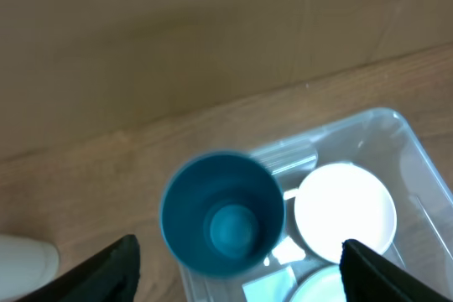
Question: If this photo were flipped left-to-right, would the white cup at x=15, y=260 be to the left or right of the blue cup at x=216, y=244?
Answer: Right

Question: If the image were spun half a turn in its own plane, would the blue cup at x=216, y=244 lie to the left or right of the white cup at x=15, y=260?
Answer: Left

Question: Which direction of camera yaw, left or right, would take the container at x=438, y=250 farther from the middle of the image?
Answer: Left

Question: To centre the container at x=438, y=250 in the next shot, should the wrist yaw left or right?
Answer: Right

